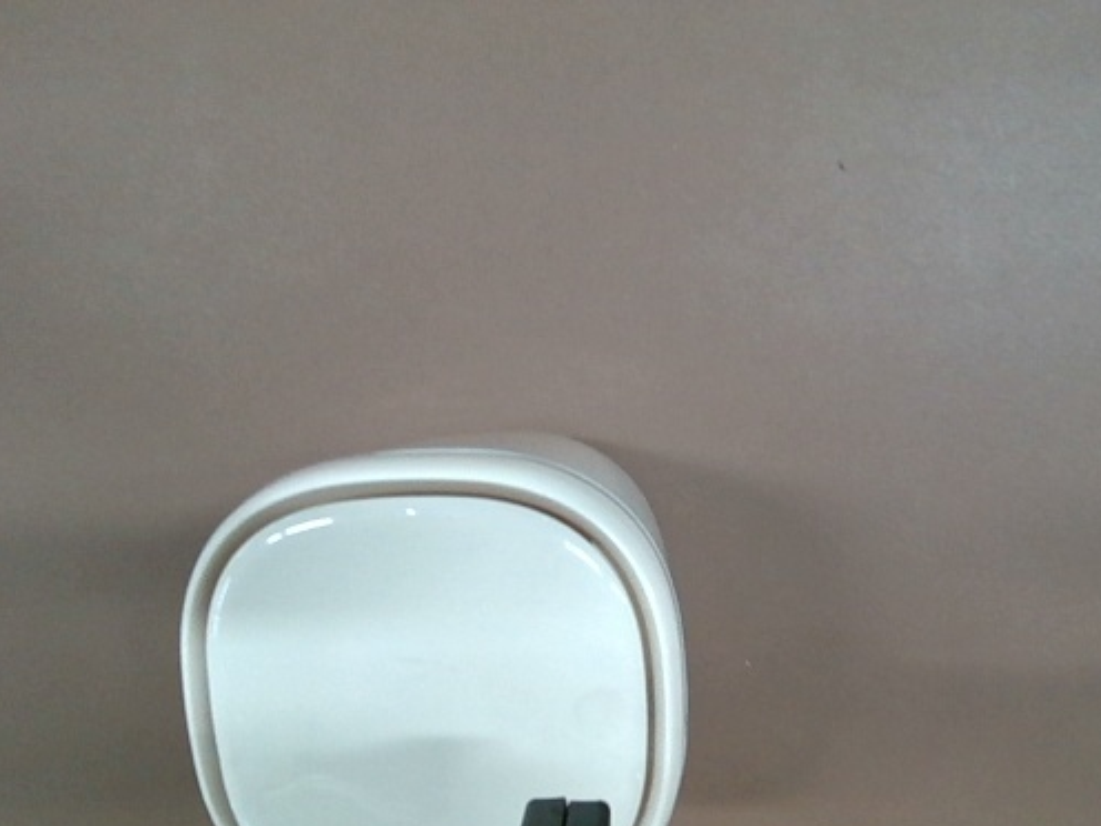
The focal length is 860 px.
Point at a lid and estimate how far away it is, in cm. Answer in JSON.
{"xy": [433, 642], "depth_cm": 20.8}
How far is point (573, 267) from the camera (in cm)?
32.1
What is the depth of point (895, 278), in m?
0.318
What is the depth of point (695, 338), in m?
0.325
